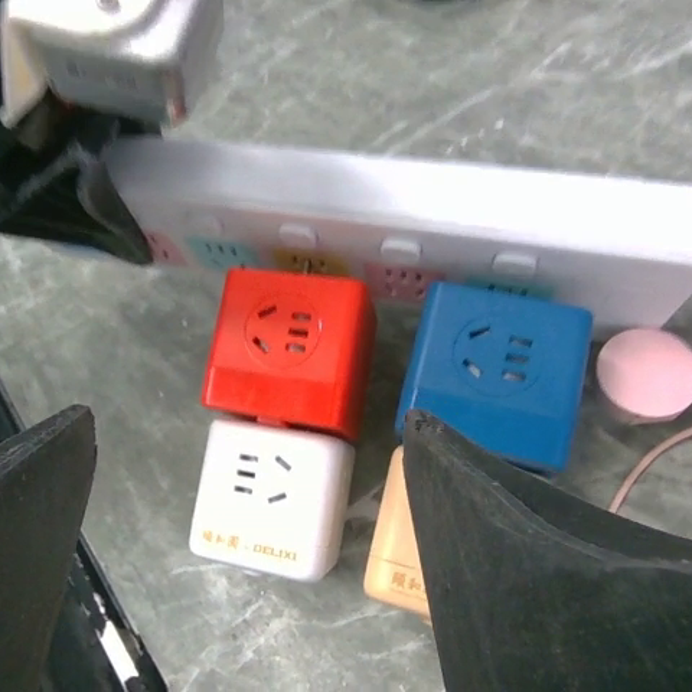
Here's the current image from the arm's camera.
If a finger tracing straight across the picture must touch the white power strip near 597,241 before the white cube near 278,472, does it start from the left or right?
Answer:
right
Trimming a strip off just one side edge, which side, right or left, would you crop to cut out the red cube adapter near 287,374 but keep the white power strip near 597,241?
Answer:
left
